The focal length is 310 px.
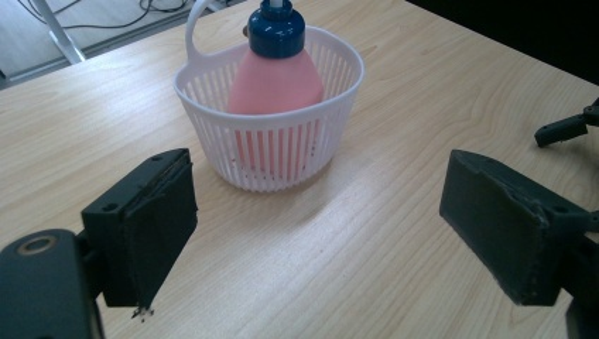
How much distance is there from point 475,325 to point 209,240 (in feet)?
0.669

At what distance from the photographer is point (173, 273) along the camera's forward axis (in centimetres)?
22.7

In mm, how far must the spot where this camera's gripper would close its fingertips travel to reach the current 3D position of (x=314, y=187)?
167

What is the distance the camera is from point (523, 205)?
0.070 meters

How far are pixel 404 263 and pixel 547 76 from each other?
0.349m

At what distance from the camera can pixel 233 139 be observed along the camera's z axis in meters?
0.211

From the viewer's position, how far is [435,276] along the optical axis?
0.768ft

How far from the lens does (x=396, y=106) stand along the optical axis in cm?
34.8

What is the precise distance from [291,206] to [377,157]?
102 mm

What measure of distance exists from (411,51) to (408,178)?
0.221 meters

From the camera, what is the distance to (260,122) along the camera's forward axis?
0.196 meters

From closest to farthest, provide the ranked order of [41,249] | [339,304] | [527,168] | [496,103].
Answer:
[41,249]
[339,304]
[527,168]
[496,103]

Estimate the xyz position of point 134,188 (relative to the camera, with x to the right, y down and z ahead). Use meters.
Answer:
(-0.040, 0.005, 0.074)

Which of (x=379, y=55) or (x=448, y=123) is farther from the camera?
(x=379, y=55)

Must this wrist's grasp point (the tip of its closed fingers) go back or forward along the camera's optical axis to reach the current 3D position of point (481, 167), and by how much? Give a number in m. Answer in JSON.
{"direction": "back", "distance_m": 0.027}

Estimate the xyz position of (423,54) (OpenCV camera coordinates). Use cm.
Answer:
(17.1, -15.6, 41.5)

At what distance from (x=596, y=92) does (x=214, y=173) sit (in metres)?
0.474

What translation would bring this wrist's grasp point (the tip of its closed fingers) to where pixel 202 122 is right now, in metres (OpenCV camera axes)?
(-0.077, -0.039, 0.101)

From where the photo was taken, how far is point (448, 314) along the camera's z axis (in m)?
0.218

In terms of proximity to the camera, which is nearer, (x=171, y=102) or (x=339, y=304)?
(x=339, y=304)

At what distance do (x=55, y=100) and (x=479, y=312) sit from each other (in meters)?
0.450

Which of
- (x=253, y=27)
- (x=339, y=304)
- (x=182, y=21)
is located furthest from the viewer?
(x=182, y=21)

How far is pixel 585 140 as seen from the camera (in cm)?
32.8

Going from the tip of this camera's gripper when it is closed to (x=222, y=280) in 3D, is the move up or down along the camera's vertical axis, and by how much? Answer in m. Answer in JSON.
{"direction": "down", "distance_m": 0.076}

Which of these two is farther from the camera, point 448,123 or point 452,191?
point 448,123

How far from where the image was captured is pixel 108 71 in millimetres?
369

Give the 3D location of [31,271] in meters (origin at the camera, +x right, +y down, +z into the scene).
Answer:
(-0.048, 0.019, 0.055)
